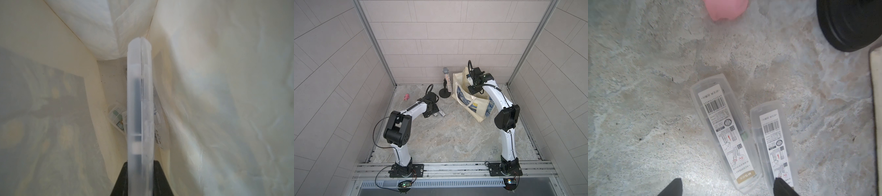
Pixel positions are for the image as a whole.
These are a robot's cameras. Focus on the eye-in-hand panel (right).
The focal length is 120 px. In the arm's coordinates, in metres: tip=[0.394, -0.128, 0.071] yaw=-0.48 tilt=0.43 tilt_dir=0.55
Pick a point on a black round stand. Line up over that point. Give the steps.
Black round stand: at (853, 21)
Where the gripper would land: (720, 156)
Offset right in the image ≈ 0.172 m
Offset up in the image ≈ 0.151 m
Image right, in the arm's axes = (cos(yaw), sin(yaw)) = (cos(-0.48), sin(-0.48)) = (0.887, -0.462)
Image up, in the arm's axes = (-sin(yaw), cos(yaw)) = (0.462, 0.887)
Move = offset right × image right + offset up × image up = 0.172 × (0.887, -0.462) + 0.151 × (0.462, 0.887) = (0.222, 0.054) m
Target = tip + move = (0.394, -0.128) + (0.222, 0.054) = (0.616, -0.074) m
Distance to move = √(0.222² + 0.054²) = 0.228 m
Lined up already (within 0.02 m)? 0.228 ≥ 0.02, so no
